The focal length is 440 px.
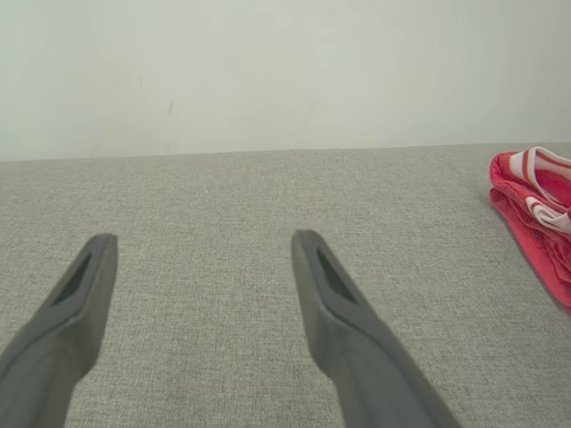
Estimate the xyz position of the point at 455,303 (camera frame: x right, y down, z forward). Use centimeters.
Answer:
(8.7, 4.6, 23.8)

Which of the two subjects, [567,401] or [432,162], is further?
[432,162]

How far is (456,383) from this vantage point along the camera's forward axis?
198mm

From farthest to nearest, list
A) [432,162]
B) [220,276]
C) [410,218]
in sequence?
[432,162] > [410,218] > [220,276]

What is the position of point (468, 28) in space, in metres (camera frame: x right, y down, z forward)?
(0.205, -0.211, 0.538)

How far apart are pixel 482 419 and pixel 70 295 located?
172 mm

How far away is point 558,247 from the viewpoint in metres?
0.266

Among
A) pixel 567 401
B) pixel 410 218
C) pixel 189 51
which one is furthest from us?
pixel 189 51

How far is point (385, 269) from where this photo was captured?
10.17 inches

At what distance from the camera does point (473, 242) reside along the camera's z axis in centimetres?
28.6

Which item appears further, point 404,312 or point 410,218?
point 410,218

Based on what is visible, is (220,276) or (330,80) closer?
(220,276)

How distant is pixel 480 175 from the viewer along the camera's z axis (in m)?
0.376

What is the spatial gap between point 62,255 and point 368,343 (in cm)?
23.8

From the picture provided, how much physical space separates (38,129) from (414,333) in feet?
1.816

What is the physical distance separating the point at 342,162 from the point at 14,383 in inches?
13.80

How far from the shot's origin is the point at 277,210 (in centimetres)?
31.3

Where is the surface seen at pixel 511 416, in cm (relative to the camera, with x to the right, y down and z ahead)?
(9.1, 8.2, 18.6)

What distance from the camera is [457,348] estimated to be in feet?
0.699

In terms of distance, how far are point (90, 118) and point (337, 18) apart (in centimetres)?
33.2

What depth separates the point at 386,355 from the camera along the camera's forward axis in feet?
0.250

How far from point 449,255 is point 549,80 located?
1.333 ft

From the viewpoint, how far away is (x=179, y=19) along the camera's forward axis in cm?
51.6
